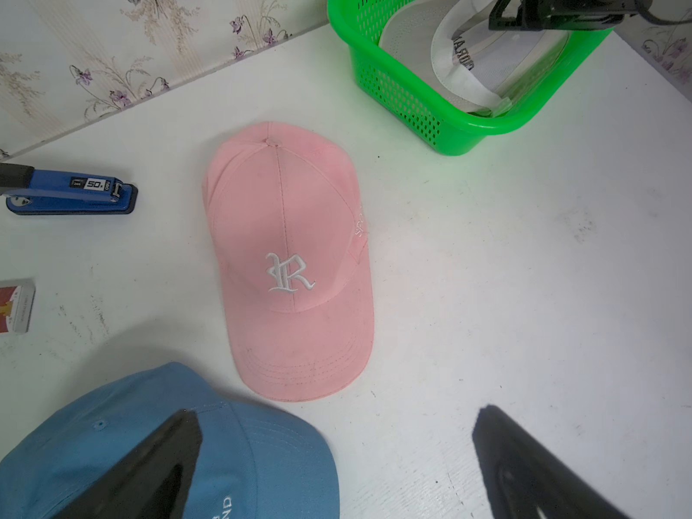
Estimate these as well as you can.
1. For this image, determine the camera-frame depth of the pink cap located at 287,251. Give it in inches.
roughly 9.8 inches
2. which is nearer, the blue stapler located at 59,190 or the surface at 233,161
the surface at 233,161
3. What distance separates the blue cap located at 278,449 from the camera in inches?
roughly 10.5 inches
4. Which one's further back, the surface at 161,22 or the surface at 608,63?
the surface at 608,63
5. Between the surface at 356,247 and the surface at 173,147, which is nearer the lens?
the surface at 356,247
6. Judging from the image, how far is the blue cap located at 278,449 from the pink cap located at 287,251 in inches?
roughly 6.7 inches
